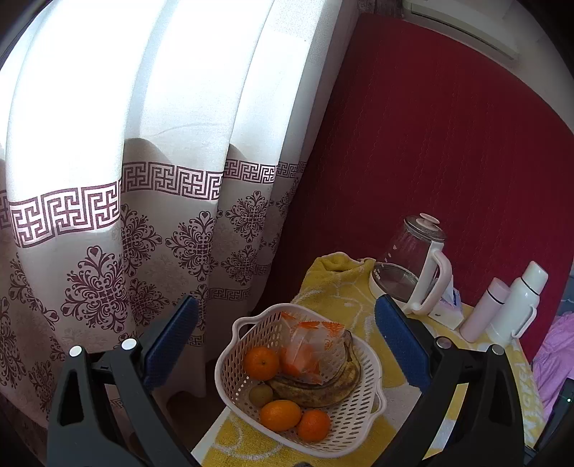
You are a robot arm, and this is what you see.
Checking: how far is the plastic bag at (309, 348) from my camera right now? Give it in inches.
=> 8.8 inches
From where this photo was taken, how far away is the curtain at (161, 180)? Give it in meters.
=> 0.323 meters
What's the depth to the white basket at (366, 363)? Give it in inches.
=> 9.3 inches
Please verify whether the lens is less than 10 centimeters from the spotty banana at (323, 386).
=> nope
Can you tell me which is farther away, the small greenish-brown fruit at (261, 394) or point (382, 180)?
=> point (382, 180)
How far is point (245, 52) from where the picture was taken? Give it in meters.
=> 0.266 meters
